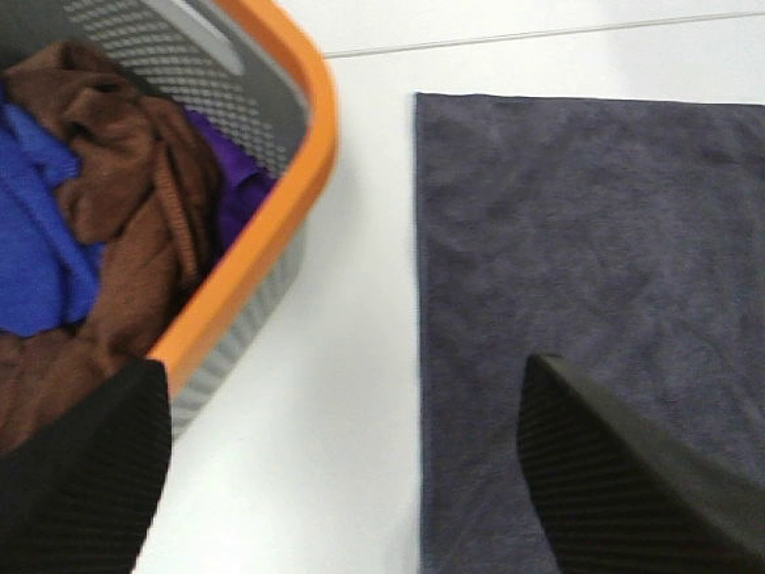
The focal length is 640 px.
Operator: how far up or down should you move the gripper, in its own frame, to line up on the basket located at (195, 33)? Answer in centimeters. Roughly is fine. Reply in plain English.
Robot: In the gripper's frame, the basket located at (195, 33) sits relative to its pointing line, up or down, at 5 cm up.
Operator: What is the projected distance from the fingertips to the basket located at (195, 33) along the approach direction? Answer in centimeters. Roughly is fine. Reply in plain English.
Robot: The forward distance from the fingertips along the gripper's pointing direction to the basket located at (195, 33) is 22 cm.
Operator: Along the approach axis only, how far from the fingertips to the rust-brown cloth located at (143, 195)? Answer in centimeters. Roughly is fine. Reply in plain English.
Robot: Ignoring sideways offset, the rust-brown cloth located at (143, 195) is ahead of the fingertips along the tool axis by 24 cm.
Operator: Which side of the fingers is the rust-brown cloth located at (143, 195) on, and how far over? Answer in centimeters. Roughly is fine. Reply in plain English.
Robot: Relative to the jaws, the side-to-side position of the rust-brown cloth located at (143, 195) is 11 cm left.
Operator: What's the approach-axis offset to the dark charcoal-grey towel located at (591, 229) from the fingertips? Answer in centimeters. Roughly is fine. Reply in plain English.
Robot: The remaining forward travel before the fingers are even with the dark charcoal-grey towel located at (591, 229) is 30 cm.
